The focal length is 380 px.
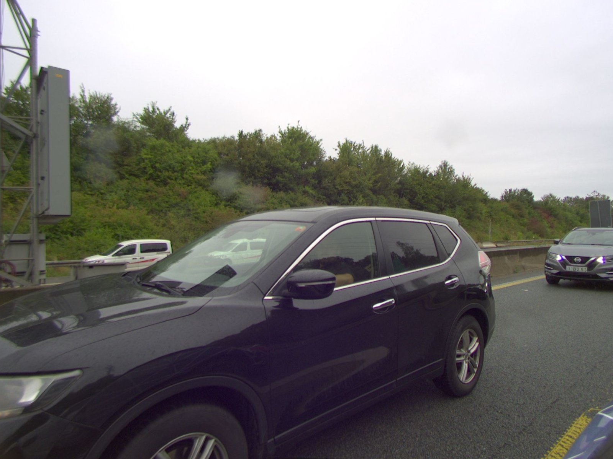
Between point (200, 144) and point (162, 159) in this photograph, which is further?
point (200, 144)

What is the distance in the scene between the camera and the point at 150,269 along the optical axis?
3063 millimetres

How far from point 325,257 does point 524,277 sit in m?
11.0

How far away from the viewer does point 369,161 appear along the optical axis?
56.1 meters

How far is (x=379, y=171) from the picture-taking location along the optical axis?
54.0m

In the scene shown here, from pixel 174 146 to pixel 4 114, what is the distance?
104 ft

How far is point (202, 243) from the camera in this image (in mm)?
3378

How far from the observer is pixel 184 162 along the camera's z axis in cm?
3547

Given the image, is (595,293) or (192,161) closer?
(595,293)

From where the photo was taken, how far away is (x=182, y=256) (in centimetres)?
323

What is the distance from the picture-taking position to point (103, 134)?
31705mm

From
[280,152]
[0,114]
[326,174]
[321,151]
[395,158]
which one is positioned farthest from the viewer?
[395,158]

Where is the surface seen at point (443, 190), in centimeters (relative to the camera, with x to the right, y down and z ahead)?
(2099, -573, 5834)

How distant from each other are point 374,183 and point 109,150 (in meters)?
31.5

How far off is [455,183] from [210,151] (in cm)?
4279

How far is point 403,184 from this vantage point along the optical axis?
57.6 metres

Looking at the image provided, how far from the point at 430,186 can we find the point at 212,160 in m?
34.2

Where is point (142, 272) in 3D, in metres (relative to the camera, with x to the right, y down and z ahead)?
(-1.31, 0.33, 3.04)

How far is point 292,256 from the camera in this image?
3841 mm

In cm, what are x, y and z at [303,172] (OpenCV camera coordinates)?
(-33, -610, 4195)

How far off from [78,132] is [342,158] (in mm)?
28591

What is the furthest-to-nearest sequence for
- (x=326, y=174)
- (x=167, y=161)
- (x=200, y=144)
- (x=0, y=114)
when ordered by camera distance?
(x=326, y=174) > (x=200, y=144) > (x=167, y=161) > (x=0, y=114)

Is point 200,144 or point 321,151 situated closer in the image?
point 200,144
